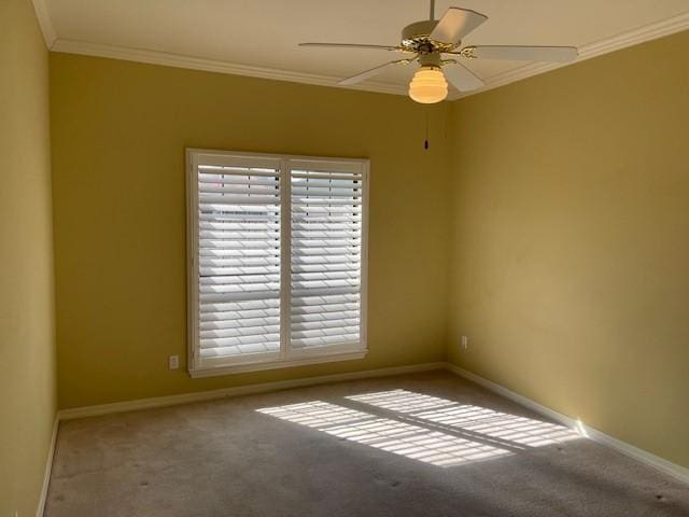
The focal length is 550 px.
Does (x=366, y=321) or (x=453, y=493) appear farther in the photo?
(x=366, y=321)

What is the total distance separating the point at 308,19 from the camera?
131 inches

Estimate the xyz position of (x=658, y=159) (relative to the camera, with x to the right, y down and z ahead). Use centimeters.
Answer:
(192, -60, 338)

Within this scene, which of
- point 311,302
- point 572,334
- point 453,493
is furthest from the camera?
point 311,302

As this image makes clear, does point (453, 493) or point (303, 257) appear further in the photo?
point (303, 257)

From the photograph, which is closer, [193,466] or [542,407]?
[193,466]

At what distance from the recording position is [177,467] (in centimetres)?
334

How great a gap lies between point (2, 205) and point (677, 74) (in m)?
3.56

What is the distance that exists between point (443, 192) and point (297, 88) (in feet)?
5.61

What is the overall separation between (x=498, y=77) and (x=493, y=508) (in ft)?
10.8

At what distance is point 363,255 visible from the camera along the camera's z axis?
16.3ft

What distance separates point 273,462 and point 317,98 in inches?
116

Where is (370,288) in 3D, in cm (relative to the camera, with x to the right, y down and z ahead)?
(24, 27, 508)

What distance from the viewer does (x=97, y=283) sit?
4066 millimetres

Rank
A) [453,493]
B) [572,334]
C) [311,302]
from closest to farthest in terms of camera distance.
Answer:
[453,493] < [572,334] < [311,302]

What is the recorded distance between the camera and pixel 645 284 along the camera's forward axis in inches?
137

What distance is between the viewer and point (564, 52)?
237 cm

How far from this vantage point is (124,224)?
13.5 ft

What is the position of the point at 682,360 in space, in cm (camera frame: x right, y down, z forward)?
(201, 61, 328)

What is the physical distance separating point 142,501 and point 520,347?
3.06 m

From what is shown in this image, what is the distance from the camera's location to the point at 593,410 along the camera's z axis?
3.88 m

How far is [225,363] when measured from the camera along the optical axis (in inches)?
176

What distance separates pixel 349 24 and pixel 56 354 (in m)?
3.04
